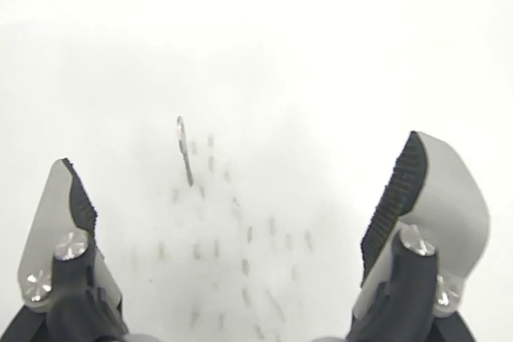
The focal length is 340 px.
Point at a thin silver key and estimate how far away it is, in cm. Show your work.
Pixel: (185, 152)
Edge pixels: (178, 116), (190, 185)
Apparent size = √((190 - 178)² + (185 - 116)²) = 70 px
Physical size ≈ 3.8 cm
Distance from the camera = focal length · physical size / apparent size = 340 · 3.8 / 70 = 18.5 cm
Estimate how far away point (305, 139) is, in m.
0.183
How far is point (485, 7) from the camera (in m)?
0.222
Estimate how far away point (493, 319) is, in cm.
15.4
